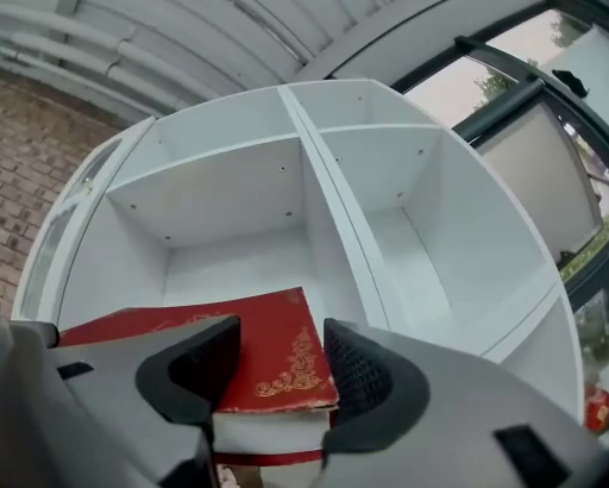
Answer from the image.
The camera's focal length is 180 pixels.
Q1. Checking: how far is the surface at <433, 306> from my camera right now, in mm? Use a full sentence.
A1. The surface at <433, 306> has a depth from the camera of 363 millimeters.

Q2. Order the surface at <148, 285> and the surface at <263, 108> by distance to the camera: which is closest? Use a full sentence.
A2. Looking at the surface at <148, 285> and the surface at <263, 108>, what sits nearer the lens is the surface at <148, 285>.

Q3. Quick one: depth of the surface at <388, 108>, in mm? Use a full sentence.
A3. Seen from the camera, the surface at <388, 108> lies at a depth of 407 millimeters.

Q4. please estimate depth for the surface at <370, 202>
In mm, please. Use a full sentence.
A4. From the lens, the surface at <370, 202> is about 441 millimeters away.

